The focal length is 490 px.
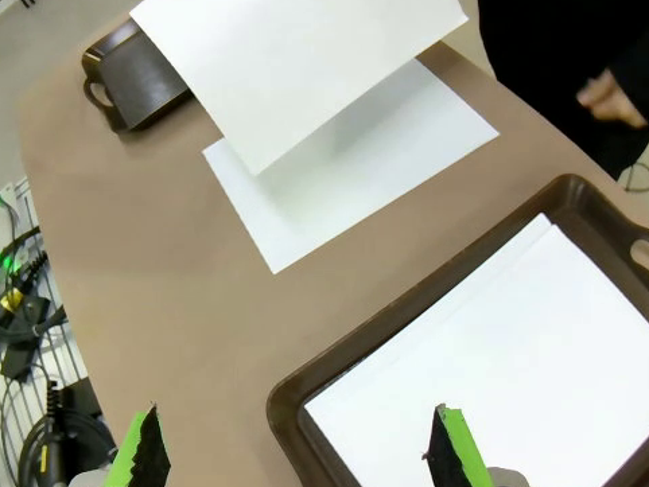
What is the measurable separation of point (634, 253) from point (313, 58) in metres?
0.343

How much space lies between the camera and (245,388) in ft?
1.479

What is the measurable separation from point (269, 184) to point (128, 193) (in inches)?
7.97

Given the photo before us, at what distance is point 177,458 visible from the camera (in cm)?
43.4

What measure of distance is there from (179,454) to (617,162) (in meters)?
0.792

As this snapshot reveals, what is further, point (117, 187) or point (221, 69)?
point (117, 187)

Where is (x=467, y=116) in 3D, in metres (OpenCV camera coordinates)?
(0.160, -0.142, 0.519)

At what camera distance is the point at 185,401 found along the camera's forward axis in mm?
459

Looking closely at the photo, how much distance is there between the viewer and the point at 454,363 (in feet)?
1.324

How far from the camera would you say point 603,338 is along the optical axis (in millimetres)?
376

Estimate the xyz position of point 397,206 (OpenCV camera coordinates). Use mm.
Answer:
(75, -38, 493)

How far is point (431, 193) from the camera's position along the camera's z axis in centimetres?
49.0

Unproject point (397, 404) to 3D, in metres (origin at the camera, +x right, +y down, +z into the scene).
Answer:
(0.064, 0.136, 0.400)

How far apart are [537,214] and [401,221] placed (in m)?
0.134

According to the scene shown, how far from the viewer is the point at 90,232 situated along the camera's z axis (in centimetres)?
59.5

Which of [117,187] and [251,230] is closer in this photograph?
[251,230]

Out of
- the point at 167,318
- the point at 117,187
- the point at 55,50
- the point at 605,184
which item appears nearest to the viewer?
the point at 605,184

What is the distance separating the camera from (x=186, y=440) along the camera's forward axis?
440 millimetres

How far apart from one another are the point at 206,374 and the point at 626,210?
44.6 cm

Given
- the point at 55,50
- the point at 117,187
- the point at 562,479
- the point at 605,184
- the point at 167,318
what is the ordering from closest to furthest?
the point at 562,479 < the point at 605,184 < the point at 167,318 < the point at 117,187 < the point at 55,50

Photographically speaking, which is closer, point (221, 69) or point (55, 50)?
point (221, 69)

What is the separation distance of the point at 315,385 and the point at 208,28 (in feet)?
1.056

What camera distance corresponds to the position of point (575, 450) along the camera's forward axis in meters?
0.343
